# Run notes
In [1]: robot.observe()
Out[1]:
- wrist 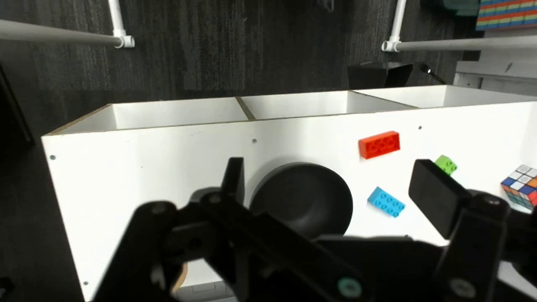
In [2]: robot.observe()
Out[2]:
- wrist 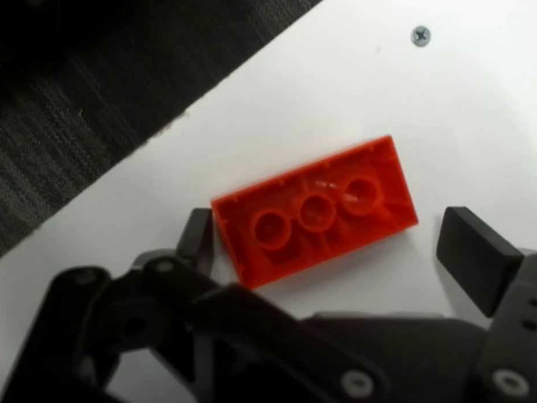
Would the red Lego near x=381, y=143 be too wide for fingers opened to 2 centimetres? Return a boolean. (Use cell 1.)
true
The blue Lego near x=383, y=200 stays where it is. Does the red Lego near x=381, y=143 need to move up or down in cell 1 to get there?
down
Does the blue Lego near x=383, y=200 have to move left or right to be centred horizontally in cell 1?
left
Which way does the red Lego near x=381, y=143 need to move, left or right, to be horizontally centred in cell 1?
left
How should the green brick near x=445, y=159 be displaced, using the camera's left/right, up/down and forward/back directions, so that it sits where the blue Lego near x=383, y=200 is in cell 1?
left 12.0 centimetres, down 7.4 centimetres, back 1.3 centimetres
